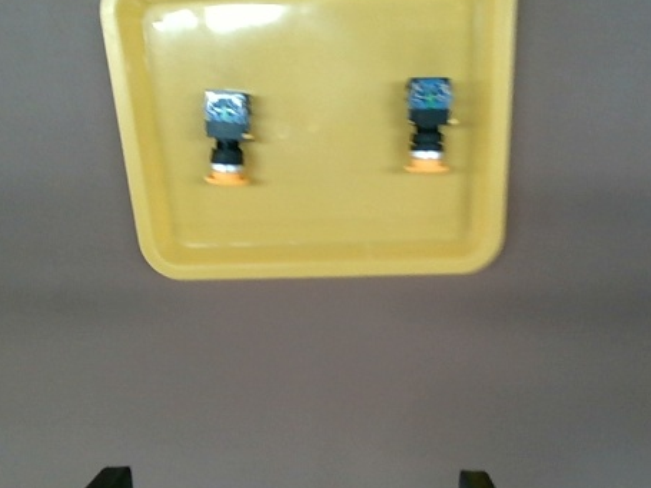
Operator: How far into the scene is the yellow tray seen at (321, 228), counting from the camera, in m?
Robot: Approx. 0.534 meters
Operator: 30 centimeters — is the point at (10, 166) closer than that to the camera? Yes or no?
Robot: No
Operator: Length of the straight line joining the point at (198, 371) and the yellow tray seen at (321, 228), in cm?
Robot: Approx. 20.8 centimeters
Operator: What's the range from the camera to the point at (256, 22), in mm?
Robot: Approx. 489 millimeters
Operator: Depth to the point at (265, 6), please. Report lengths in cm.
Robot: Approx. 48.5 centimeters
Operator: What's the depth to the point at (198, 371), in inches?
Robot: Approx. 23.1 inches
